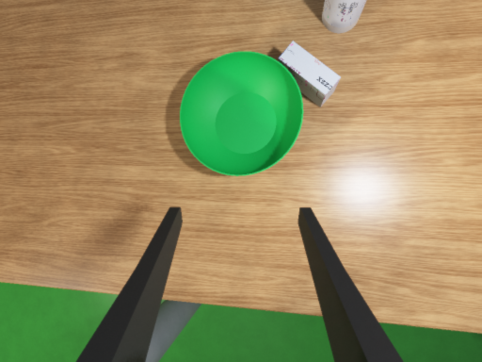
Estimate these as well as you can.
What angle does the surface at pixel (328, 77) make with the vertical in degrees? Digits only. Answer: 90
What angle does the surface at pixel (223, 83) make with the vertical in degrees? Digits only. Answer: 44
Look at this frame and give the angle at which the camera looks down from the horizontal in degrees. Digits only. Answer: 80
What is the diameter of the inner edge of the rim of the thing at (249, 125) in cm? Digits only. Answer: 18
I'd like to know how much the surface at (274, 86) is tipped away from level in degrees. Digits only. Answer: 47
